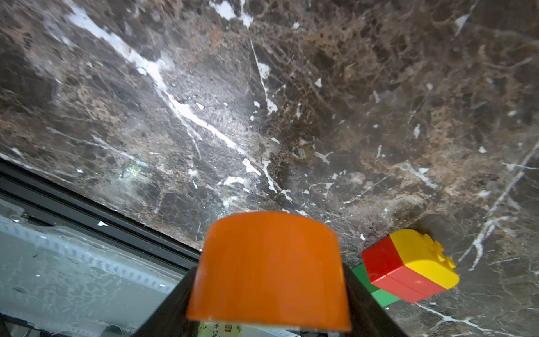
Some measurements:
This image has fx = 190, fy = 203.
### Which is nearer to the camera, would you say: the yellow dome at <423, 253> or the orange dome at <268, 263>?
orange dome

### Is the yellow dome at <423, 253>'s width bigger than 3 inches? True or false?
false

